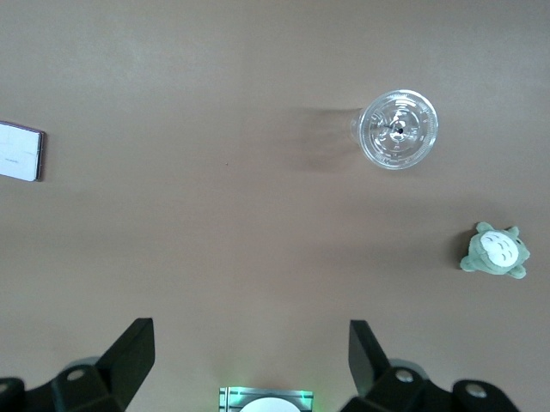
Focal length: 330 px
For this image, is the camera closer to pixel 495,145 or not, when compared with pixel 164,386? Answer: yes
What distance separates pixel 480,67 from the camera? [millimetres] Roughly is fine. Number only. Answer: 531
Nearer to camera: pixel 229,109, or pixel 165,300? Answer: pixel 229,109
